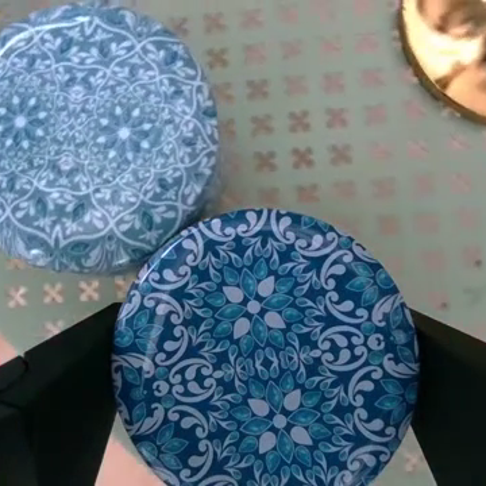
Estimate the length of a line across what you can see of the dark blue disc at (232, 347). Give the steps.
Physical size: about 6.1 cm
Edge pixels: (114, 347), (419, 347)
Size in pixels = 419 - 114 = 305 px
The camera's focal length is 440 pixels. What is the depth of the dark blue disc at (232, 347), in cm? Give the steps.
Distance = focal length * physical size / size in pixels = 440 * 6.1 / 305 = 8.8 cm
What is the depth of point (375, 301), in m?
0.086
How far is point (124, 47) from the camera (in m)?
0.094
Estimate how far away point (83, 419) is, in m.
0.078
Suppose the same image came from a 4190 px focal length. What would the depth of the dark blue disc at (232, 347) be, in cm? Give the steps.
Distance = focal length * physical size / size in pixels = 4190 * 6.1 / 305 = 83.8 cm
